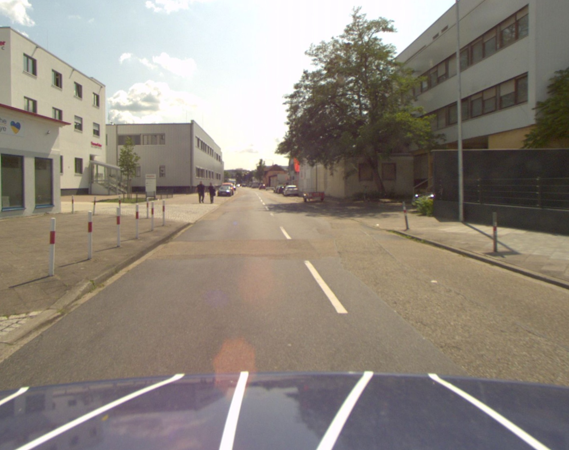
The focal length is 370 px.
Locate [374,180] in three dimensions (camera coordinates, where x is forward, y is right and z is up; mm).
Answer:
(32968, 7668, 4014)

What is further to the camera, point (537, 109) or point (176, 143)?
point (176, 143)

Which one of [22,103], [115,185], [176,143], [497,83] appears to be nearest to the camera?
[497,83]

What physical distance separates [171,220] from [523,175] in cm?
1518

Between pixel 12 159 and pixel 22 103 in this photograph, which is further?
pixel 22 103

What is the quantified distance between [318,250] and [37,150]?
1402cm

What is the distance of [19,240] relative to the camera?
9.54m

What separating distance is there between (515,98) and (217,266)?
840 inches

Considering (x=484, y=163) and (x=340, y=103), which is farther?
(x=340, y=103)

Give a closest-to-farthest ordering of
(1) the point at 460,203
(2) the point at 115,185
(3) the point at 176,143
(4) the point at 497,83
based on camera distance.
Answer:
(1) the point at 460,203 → (4) the point at 497,83 → (2) the point at 115,185 → (3) the point at 176,143

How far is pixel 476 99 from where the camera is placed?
2372 cm

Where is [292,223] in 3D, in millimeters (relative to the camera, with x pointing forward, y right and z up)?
(15219, 228, 112)

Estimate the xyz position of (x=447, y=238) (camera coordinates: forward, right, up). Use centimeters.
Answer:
(1106, 453, -33)

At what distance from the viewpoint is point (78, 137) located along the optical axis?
3640 centimetres

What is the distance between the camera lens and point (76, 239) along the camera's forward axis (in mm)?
10106

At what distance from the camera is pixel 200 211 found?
74.4 feet

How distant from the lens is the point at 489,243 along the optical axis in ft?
33.6

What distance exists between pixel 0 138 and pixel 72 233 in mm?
6176

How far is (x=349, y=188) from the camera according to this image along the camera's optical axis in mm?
32886

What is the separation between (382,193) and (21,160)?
25372mm

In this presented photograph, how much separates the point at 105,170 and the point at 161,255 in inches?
1695

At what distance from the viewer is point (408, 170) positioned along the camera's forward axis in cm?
3306

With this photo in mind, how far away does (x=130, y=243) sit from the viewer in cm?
957
